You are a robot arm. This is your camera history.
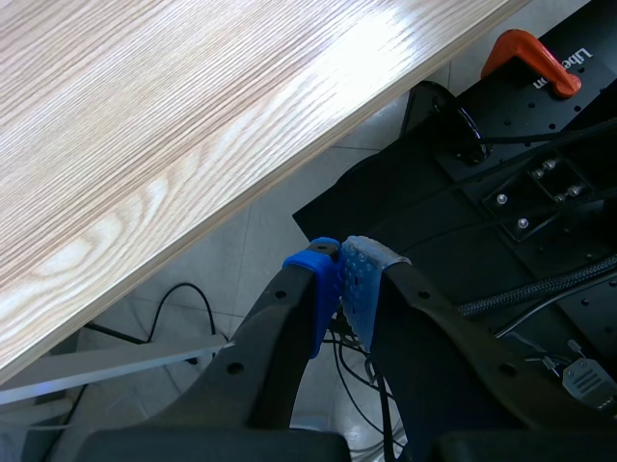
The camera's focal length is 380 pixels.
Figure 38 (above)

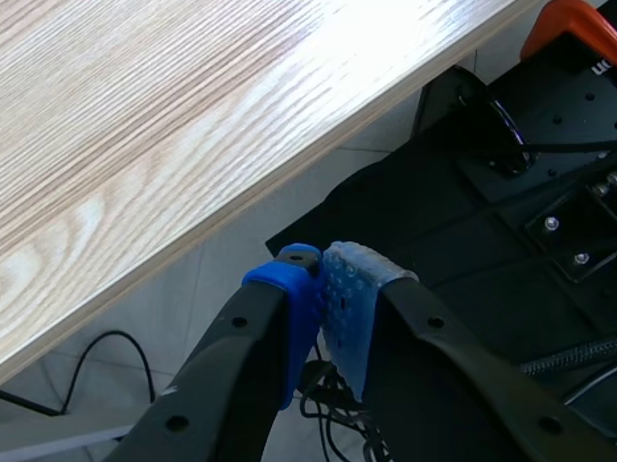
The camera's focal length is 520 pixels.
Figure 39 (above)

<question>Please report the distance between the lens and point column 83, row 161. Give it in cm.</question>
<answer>20.2 centimeters</answer>
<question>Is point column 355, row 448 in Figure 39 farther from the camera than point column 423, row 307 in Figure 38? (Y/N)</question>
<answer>Y</answer>
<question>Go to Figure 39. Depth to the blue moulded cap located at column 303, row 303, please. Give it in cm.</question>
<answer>10.7 centimeters</answer>
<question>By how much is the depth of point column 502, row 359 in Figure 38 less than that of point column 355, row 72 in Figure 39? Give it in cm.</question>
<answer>12.7 centimeters</answer>
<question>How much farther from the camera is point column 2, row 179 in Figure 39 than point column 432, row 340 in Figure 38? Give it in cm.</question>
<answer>12.8 centimeters</answer>
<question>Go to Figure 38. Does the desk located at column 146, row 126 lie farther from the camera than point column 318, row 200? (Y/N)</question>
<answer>N</answer>
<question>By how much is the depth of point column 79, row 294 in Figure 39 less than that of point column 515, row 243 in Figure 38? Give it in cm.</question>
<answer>17.6 centimeters</answer>
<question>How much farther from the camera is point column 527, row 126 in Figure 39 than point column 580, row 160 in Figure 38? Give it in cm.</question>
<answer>9.4 centimeters</answer>
